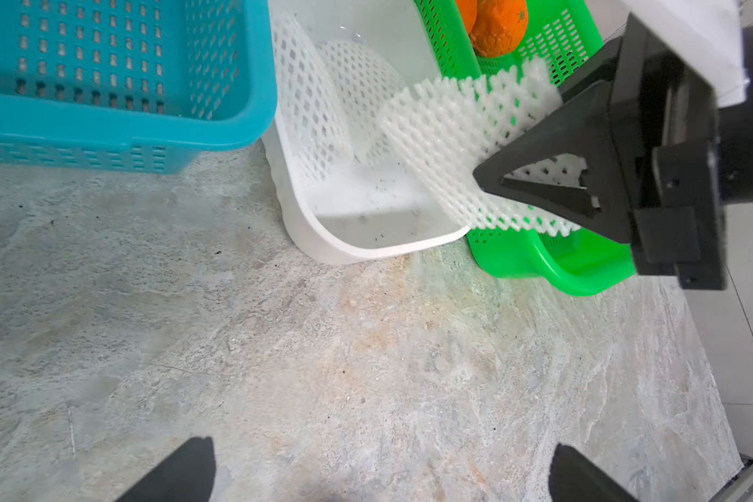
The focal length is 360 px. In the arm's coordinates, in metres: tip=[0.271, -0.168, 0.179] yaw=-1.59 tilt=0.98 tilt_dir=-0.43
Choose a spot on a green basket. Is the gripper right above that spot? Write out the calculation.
Green basket: pixel (546, 267)
Going straight down, the gripper lands at: (251, 423)
Offset right in the picture: about 0.182 m
Offset up in the picture: about 0.099 m
Picture right, in the arm's axes = (cos(yaw), sin(yaw)) = (cos(-1.59), sin(-1.59)) = (-0.019, -1.000)
Picture up, in the arm's axes = (-sin(yaw), cos(yaw)) = (1.000, -0.019)
Move = offset right * picture right + offset up * picture up = 0.182 * (-0.019, -1.000) + 0.099 * (1.000, -0.019) = (0.096, -0.184) m
Goal = tip + move = (0.271, -0.168) + (0.096, -0.184) = (0.367, -0.352) m
Length of the move = sqrt(0.096^2 + (-0.184)^2) = 0.208 m
Lined up (within 0.02 m)? 0.208 >= 0.02, so no
